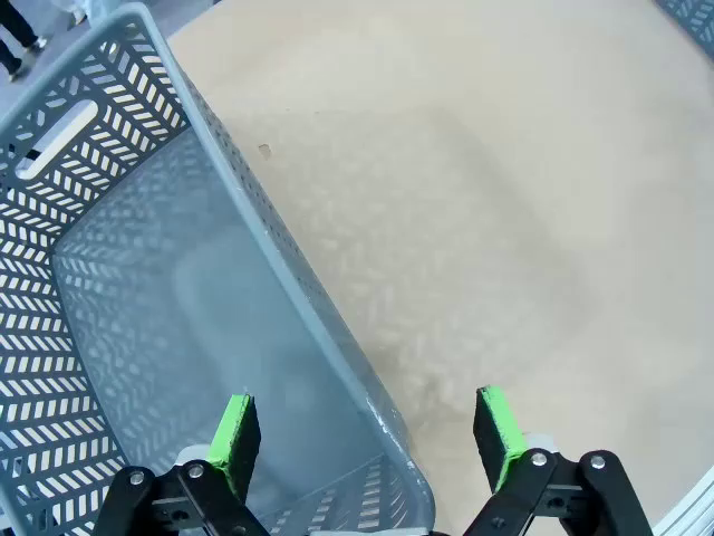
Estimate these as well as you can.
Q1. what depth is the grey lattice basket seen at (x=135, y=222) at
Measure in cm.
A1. Depth: 28.3 centimetres.

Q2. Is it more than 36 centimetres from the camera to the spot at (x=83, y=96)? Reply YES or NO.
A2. NO

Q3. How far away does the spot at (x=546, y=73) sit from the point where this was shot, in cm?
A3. Around 26.4 centimetres.

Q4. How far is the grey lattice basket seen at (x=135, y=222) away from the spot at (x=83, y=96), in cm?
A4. It's about 11.0 centimetres.

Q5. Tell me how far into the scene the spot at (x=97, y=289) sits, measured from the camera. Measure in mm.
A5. That's 279 millimetres.

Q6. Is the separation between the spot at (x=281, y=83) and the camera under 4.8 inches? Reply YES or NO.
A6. NO

